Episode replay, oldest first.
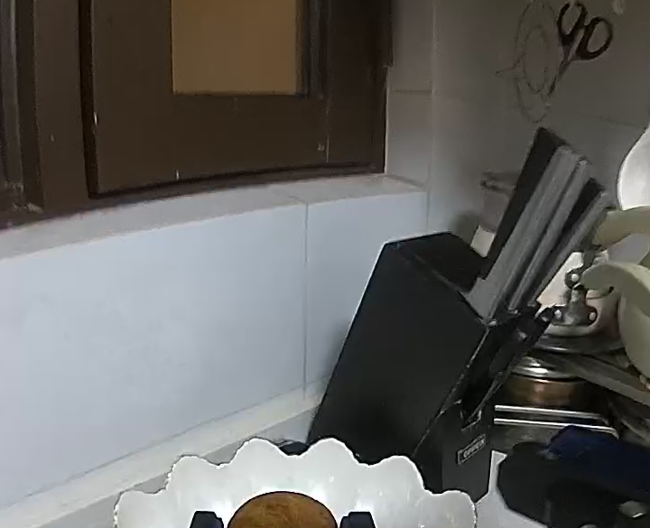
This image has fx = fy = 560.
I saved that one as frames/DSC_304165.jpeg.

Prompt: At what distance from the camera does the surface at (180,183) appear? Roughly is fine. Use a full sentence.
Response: From the look of it, the surface at (180,183) is 48cm from the camera.

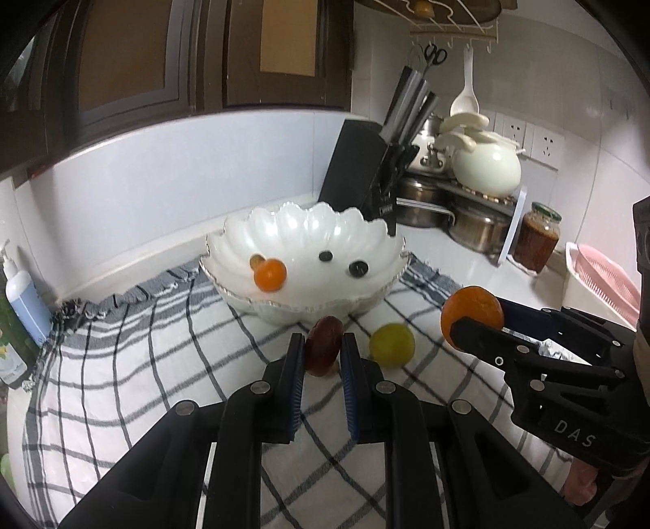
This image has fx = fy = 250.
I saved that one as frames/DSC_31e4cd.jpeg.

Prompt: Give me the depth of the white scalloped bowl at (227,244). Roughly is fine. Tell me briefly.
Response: The depth of the white scalloped bowl at (227,244) is 37cm.

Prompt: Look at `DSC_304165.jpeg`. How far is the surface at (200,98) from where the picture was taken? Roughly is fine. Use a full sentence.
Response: In camera coordinates, the surface at (200,98) has a depth of 48cm.

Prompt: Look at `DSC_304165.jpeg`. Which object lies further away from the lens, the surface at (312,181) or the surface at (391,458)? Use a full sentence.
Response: As for the surface at (312,181) and the surface at (391,458), the farther away is the surface at (312,181).

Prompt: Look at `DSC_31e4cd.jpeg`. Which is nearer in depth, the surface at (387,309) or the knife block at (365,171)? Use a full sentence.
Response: Weighing the surface at (387,309) against the knife block at (365,171) for camera distance, the nearer is the surface at (387,309).

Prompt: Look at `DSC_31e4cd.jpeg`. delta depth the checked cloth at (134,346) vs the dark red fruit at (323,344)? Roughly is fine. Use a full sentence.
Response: The checked cloth at (134,346) is farther from the camera than the dark red fruit at (323,344) by 13cm.

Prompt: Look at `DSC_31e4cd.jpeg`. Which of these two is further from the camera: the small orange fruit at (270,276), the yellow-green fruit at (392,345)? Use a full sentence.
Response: Of the small orange fruit at (270,276) and the yellow-green fruit at (392,345), the one farther from the camera is the small orange fruit.

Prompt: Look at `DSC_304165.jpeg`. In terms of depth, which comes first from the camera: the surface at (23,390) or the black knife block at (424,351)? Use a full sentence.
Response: For the surface at (23,390) versus the black knife block at (424,351), closer to the camera is the surface at (23,390).

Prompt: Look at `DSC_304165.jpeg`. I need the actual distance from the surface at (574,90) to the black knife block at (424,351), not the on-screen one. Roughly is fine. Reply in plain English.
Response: Straight-line distance, the surface at (574,90) to the black knife block at (424,351): 35cm.

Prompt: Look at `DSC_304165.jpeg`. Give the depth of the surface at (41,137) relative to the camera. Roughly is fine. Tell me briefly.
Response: The camera is separated from the surface at (41,137) by 39cm.

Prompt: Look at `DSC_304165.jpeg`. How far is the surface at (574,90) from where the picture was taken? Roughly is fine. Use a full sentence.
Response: The distance between the lens and the surface at (574,90) is 53cm.

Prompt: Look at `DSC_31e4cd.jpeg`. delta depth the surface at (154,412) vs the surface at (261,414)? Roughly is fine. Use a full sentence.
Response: The surface at (154,412) sits deeper in the scene than the surface at (261,414), by 12cm.

